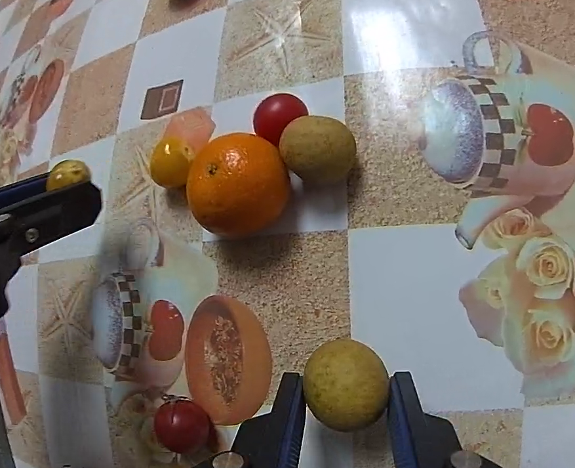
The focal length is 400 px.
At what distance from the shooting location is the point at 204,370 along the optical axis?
0.160m

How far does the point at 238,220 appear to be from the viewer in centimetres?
13.9

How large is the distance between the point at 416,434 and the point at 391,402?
0.088ft

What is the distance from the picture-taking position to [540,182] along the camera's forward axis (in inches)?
4.93

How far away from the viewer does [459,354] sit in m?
0.125

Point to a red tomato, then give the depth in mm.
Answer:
(182, 425), 141 mm

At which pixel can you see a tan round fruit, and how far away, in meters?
(346, 383), 0.102 meters

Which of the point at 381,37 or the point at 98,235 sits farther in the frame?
the point at 98,235

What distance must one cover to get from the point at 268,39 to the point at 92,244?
0.444 ft

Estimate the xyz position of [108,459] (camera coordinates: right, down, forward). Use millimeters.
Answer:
(-99, 113, 174)

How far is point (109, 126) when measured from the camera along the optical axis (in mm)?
210

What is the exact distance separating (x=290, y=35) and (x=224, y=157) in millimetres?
83

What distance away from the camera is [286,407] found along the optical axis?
0.094 metres

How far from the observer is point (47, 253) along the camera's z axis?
213 mm

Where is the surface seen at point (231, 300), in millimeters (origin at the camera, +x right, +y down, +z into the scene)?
(-23, 26, 161)

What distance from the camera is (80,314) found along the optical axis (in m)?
0.193

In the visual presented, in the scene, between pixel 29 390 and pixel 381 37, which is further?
pixel 29 390

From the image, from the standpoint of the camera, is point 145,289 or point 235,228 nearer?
point 235,228

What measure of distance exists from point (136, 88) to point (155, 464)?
0.642 feet
